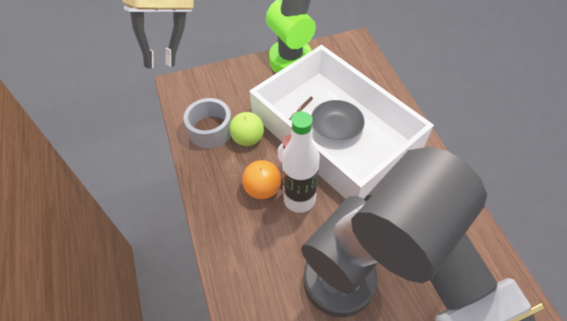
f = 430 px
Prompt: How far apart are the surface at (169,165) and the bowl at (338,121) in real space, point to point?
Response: In the real scene, the surface at (169,165) and the bowl at (338,121) are separated by 1.08 metres, point to point.

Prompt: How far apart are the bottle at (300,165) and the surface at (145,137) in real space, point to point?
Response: In the real scene, the bottle at (300,165) and the surface at (145,137) are separated by 1.37 metres, point to point.

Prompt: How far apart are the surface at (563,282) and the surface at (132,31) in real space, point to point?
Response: In the real scene, the surface at (563,282) and the surface at (132,31) are separated by 2.24 metres, point to point.

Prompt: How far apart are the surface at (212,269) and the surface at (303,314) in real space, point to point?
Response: In the real scene, the surface at (212,269) and the surface at (303,314) are separated by 0.17 metres, point to point.

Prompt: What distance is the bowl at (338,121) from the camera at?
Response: The bowl at (338,121) is at a depth of 0.90 metres.

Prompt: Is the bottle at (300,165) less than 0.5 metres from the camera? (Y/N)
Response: N

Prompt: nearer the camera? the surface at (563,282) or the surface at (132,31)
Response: Weighing the surface at (563,282) against the surface at (132,31) for camera distance, the nearer is the surface at (563,282).

